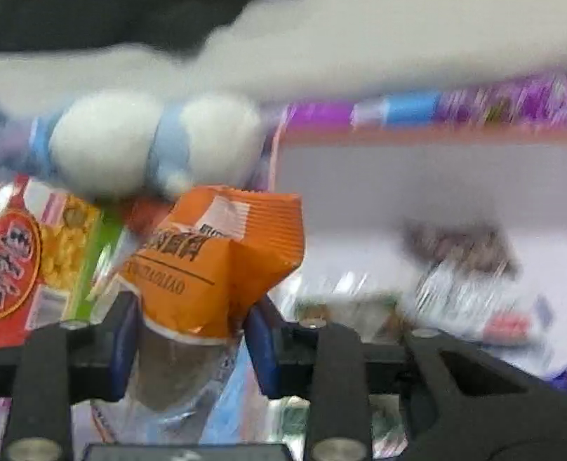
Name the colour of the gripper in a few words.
Black
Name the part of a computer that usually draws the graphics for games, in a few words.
The graphics card (GPU)
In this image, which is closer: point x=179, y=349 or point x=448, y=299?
point x=179, y=349
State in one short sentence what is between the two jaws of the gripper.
A shiny plastic packet with an orange top is between the gripper's jaws.
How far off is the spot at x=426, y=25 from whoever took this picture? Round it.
73 centimetres
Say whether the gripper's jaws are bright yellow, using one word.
No
